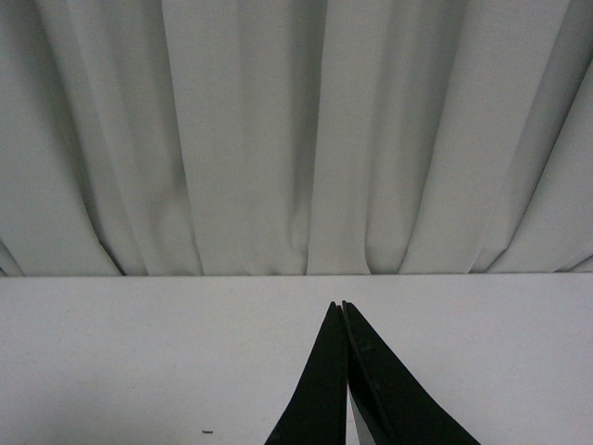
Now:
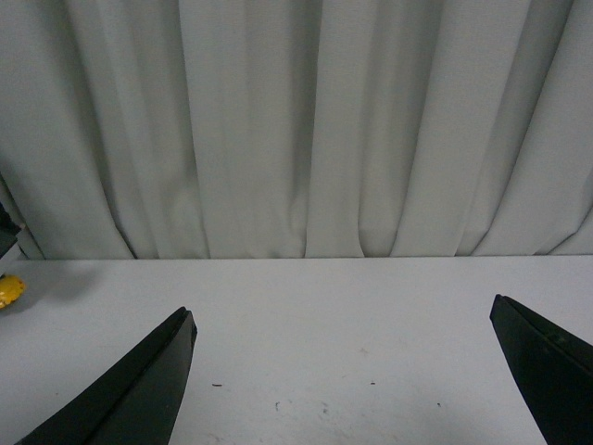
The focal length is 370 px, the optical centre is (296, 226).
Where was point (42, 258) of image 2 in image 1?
[20, 274]
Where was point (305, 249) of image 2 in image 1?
[306, 266]
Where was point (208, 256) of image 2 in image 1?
[201, 273]
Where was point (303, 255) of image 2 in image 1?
[304, 272]
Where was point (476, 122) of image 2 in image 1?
[502, 131]
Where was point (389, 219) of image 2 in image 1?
[399, 234]
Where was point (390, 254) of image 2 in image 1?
[399, 271]
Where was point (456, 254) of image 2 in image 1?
[470, 271]
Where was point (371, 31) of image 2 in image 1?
[384, 27]
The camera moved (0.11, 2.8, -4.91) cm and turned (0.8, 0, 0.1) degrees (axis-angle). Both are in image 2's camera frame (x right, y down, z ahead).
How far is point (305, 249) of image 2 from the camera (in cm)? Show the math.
Match in image 1: (306, 266)
Lens distortion: small
With the camera's turn undone = (306, 266) rotated by (-0.8, 0, -0.1) degrees = (306, 271)
Shift in y = 271 - 249 = 22 px
Pixels from centre = 271 - 226 = 45 px
Depth = (focal length * move down - pixels from centre * move ahead) / shift = (370 * 2.8 - 45 * (-4.91)) / 22 = (1036 - (-220.95)) / 22 = 1256.95 / 22 = 57.1 cm
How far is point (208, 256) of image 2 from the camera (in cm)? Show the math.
Match in image 1: (201, 273)
Lens distortion: small
With the camera's turn undone = (201, 273) rotated by (-0.8, 0, -0.1) degrees = (201, 278)
Shift in y = 278 - 256 = 22 px
Pixels from centre = 278 - 226 = 52 px
Depth = (focal length * move down - pixels from centre * move ahead) / shift = (370 * 2.8 - 52 * (-4.91)) / 22 = (1036 - (-255.32)) / 22 = 1291.32 / 22 = 58.7 cm
